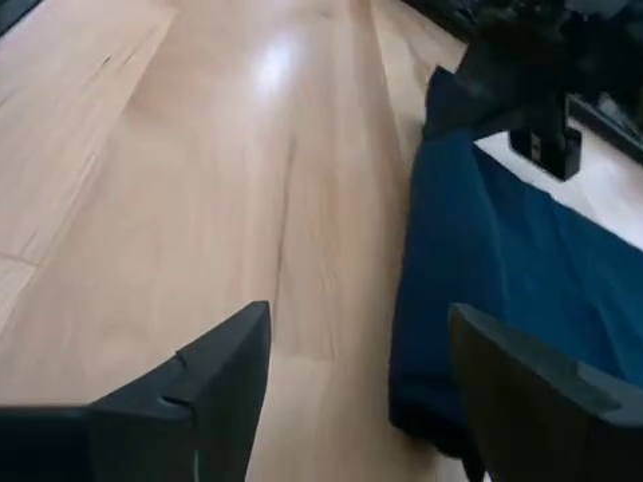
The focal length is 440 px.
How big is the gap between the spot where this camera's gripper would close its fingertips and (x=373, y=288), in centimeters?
6.3

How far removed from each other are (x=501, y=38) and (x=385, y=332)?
192mm

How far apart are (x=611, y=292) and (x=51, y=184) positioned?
31.2 centimetres

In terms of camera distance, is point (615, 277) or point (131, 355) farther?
point (615, 277)

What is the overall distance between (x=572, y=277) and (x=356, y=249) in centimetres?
16.5

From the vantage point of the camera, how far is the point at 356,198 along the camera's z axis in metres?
0.201

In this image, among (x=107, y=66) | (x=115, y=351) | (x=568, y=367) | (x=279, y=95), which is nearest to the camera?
(x=568, y=367)

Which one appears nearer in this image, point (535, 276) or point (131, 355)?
point (131, 355)

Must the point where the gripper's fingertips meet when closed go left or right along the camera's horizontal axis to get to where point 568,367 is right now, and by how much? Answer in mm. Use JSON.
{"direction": "right", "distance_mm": 31}

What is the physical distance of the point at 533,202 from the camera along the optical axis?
302 millimetres

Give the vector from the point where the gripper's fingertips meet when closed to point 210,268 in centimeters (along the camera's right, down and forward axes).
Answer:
(-4.5, -1.0, 2.7)

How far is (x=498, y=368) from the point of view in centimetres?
7.9

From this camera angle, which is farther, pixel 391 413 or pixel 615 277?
pixel 615 277

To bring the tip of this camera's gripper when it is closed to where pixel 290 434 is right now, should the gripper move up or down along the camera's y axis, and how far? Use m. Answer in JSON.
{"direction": "down", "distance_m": 0.034}

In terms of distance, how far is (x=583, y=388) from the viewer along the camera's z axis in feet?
0.211

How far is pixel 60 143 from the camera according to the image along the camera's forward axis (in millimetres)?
133

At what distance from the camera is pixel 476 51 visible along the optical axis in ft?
0.836

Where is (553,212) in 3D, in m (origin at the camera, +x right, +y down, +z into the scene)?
(0.165, -0.020, 0.307)

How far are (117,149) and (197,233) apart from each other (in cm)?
4.0

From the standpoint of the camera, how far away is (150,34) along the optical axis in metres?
0.191

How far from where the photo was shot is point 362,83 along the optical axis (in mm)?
278

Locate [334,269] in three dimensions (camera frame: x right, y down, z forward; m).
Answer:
(0.005, 0.011, 0.166)

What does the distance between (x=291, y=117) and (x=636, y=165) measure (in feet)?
1.976

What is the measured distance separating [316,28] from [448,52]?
0.192 m

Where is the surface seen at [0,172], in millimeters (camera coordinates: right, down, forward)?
(-88, -19, 118)

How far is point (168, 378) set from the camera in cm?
6.5

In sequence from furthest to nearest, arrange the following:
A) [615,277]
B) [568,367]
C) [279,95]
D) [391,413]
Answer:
[615,277] > [279,95] > [391,413] > [568,367]
